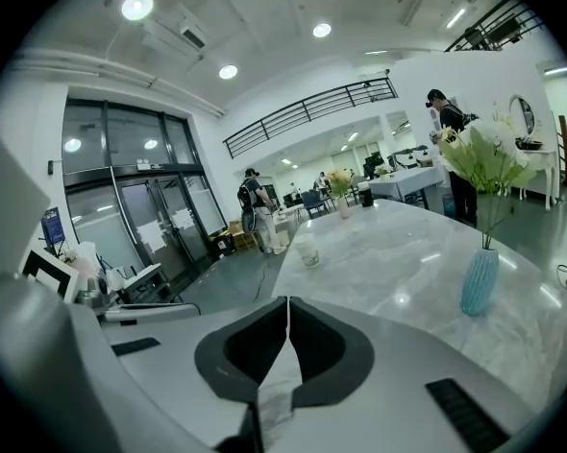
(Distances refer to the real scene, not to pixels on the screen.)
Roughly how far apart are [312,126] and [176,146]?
4.101 m

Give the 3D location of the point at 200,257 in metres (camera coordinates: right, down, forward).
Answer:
(-2.020, 0.755, 3.234)

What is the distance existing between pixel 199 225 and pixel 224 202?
1.086 m

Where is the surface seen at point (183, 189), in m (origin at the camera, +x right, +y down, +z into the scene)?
(-2.519, -0.924, 3.194)

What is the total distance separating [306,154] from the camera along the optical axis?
536.0 cm

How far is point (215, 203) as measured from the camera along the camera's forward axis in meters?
4.234

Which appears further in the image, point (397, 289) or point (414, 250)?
point (414, 250)

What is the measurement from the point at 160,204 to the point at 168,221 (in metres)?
0.391

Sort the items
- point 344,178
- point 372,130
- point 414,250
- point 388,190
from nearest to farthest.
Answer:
point 414,250 < point 344,178 < point 388,190 < point 372,130

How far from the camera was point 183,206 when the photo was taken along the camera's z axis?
10.243 feet

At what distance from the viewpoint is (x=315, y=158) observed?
18.125 feet

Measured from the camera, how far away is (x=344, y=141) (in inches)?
192.06

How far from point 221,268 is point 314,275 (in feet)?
10.261

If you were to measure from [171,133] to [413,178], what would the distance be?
5419 mm

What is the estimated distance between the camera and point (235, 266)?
9.413ft

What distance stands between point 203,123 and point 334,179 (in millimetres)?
5339

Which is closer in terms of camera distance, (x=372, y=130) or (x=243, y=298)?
(x=243, y=298)

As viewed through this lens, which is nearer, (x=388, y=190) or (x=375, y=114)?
(x=388, y=190)

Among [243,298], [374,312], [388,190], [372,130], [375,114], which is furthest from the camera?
[372,130]

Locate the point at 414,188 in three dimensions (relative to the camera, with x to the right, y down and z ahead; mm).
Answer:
(1330, -390, 1140)

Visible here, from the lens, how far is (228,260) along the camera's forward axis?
11.242ft

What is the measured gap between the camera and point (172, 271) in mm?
2522

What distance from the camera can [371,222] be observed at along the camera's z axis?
0.623 m
